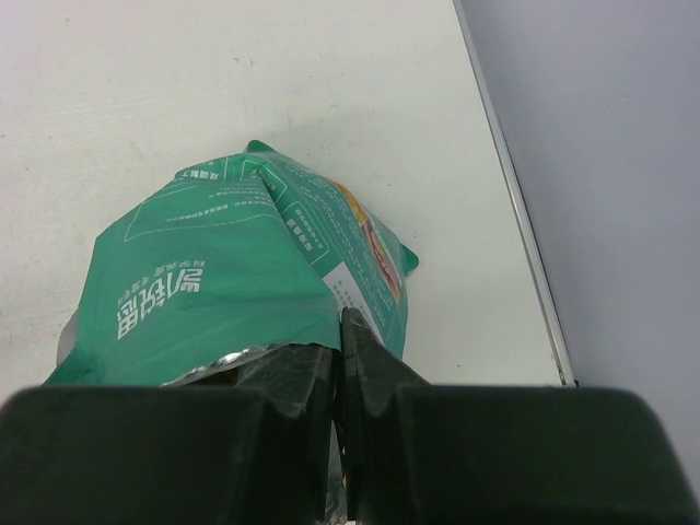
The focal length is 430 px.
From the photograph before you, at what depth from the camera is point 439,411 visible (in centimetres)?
3.3

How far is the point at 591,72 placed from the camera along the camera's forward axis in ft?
1.371

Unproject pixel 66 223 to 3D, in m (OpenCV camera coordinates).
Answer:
(-0.290, -0.039, 0.439)

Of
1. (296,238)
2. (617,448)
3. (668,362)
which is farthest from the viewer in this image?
(668,362)

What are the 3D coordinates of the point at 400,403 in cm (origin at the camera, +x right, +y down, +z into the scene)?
(0.5, 1.3, 3.9)

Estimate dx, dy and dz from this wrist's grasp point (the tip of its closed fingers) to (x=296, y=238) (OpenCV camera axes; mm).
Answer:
(-18, -28, 26)

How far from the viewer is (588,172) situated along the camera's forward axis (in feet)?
1.490

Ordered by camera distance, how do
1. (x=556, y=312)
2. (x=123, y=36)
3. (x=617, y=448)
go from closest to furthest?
1. (x=617, y=448)
2. (x=123, y=36)
3. (x=556, y=312)

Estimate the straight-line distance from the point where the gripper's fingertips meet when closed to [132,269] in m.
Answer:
0.076

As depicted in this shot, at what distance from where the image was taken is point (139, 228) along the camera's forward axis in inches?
6.72

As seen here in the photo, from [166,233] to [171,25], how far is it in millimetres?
420

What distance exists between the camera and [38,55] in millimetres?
450

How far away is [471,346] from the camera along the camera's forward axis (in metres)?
0.492

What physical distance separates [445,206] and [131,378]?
0.431m

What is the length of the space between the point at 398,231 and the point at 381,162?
0.082 meters

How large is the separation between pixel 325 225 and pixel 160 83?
0.382 meters

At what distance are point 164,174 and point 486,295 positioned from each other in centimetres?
38.3

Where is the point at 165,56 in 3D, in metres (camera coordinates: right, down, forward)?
(-0.200, -0.226, 0.470)

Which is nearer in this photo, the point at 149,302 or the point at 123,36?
the point at 149,302

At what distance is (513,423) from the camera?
3.2 cm

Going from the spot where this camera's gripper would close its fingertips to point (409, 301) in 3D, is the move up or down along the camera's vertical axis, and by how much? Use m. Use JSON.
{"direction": "down", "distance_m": 0.027}

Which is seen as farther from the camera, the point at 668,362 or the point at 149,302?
the point at 668,362

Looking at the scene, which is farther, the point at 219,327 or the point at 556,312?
the point at 556,312

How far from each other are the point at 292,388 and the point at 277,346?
0.037 metres

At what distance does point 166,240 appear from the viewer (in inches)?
6.27

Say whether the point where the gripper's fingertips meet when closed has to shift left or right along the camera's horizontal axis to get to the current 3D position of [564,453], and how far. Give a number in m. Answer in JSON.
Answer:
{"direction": "right", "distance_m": 0.018}

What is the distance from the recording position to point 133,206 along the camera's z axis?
1.479ft
